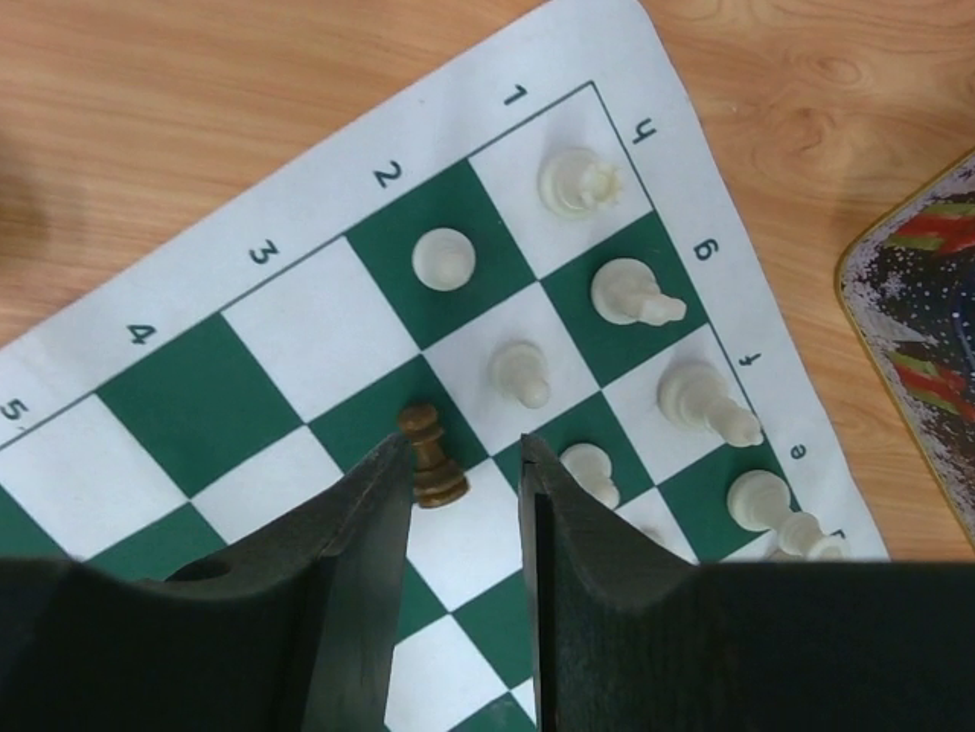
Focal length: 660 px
Q: What's the approach distance from the fingertips to the board at 194,397?
A: Around 2.3 cm.
Q: Give me the range from the camera to the small dark brown round-headed pawn at 441,476.
A: Around 18.2 cm.
Q: Should you shift left or right to be lined up with the board at 194,397?
A: Left.
Q: Exercise: find the lateral displacement from the fingertips to the small dark brown round-headed pawn at 441,476.
A: 0.8 cm to the left.
